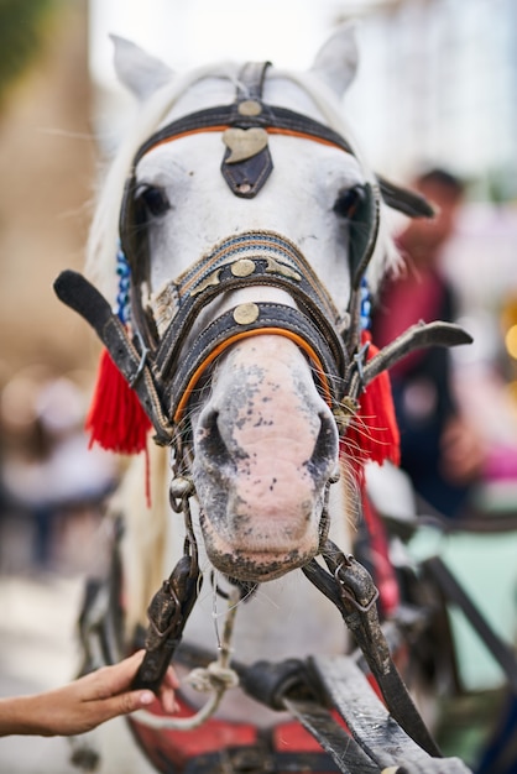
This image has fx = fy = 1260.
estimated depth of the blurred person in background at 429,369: 3.13 m
